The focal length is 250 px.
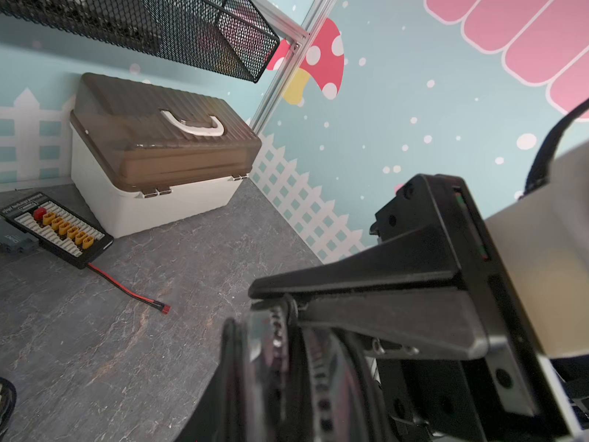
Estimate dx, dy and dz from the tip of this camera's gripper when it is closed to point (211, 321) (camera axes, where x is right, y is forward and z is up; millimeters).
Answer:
(-156, 375, -132)

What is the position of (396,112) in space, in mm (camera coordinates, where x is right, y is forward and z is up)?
(264, 651, 266)

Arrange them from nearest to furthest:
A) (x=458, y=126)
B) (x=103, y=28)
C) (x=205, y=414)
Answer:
(x=205, y=414)
(x=103, y=28)
(x=458, y=126)

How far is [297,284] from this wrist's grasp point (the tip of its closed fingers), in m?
0.026

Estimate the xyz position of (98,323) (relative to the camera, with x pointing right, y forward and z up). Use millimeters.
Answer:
(-298, 365, -146)

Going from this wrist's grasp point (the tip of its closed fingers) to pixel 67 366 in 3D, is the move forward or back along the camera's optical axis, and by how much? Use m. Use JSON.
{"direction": "forward", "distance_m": 0.222}

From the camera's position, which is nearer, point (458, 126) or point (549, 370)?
point (549, 370)

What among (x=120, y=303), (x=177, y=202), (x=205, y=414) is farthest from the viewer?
(x=177, y=202)

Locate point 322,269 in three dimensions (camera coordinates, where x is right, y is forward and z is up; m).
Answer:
(0.011, 0.100, -0.018)

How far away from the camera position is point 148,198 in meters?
0.419

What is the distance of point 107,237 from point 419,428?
512 millimetres

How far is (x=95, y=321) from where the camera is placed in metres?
0.364

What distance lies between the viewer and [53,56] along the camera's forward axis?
353 mm

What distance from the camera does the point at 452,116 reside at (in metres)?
0.597

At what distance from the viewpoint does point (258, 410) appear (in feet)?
0.205

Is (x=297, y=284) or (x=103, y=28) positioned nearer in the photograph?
(x=297, y=284)

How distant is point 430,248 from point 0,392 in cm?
42.9

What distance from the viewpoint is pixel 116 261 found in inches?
17.09

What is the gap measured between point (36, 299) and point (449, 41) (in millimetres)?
900

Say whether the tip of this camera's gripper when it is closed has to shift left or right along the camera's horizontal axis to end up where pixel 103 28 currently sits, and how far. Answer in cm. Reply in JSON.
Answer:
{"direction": "left", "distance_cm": 19.1}

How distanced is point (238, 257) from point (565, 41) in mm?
782

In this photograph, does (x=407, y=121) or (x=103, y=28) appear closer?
(x=103, y=28)

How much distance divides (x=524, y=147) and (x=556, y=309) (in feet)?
2.094

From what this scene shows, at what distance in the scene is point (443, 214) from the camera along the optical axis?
0.353 ft

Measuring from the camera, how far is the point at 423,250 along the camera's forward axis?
10.2 cm

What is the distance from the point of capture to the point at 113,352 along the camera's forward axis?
0.356m

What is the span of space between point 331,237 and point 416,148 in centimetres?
34.6
